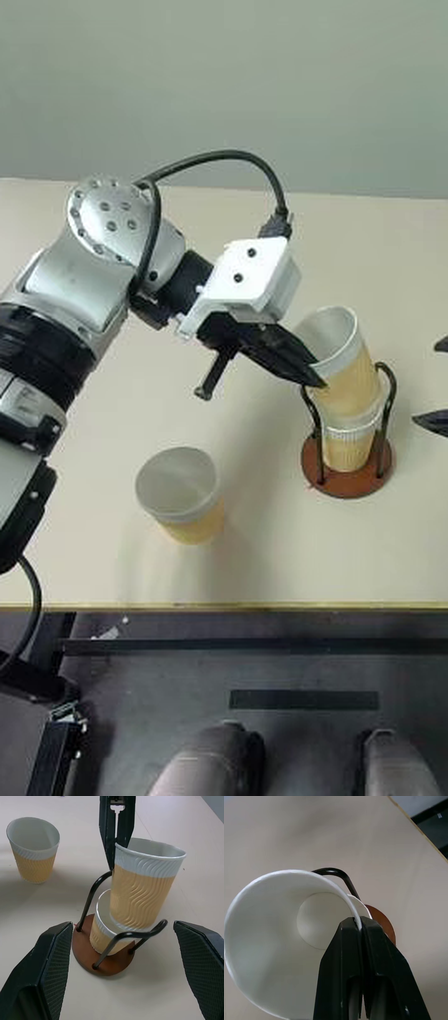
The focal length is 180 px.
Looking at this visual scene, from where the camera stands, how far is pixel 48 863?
0.29 metres

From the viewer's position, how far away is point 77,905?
32.5cm

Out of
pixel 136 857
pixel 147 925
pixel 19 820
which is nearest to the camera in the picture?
pixel 136 857

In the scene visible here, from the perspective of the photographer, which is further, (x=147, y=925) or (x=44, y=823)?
(x=44, y=823)

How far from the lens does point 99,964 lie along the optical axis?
261 millimetres

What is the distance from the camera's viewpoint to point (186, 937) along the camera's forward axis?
0.09 meters

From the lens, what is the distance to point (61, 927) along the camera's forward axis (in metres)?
0.09

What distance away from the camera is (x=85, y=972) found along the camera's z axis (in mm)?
275

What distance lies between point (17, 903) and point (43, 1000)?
0.27 meters

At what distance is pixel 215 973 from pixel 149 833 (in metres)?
0.50

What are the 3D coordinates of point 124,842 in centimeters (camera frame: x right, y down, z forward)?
(1.2, -6.3, 17.9)

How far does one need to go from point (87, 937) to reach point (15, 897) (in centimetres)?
13.7

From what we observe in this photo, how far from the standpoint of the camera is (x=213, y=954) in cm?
7.1

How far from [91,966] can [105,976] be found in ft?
0.09

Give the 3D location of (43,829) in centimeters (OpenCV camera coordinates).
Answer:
(-11.1, -12.7, 29.1)

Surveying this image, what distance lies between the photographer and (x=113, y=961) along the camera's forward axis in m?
0.29

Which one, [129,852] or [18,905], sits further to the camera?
[18,905]

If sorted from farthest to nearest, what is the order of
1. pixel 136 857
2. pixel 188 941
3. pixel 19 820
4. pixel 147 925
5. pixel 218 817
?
pixel 218 817, pixel 19 820, pixel 147 925, pixel 136 857, pixel 188 941

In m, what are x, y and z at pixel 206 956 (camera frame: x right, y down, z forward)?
(0.037, 0.019, 0.075)

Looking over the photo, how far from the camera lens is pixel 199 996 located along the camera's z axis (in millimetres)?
80

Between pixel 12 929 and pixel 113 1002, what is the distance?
186 mm

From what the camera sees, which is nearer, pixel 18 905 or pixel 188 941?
pixel 188 941

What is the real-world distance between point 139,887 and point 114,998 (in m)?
0.18
